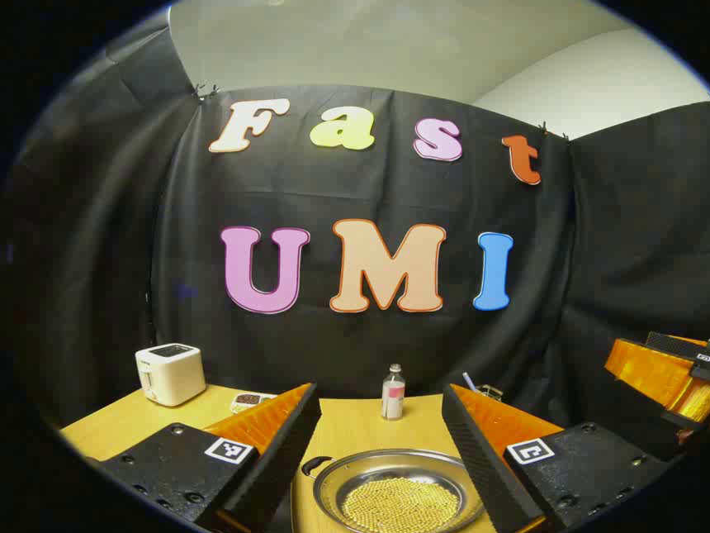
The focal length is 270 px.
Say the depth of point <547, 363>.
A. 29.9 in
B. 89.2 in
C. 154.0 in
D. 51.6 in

A

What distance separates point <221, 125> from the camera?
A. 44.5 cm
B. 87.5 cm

B

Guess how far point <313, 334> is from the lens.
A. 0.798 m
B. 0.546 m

A

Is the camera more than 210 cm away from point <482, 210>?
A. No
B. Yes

A

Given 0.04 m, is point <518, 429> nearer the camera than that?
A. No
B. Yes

A

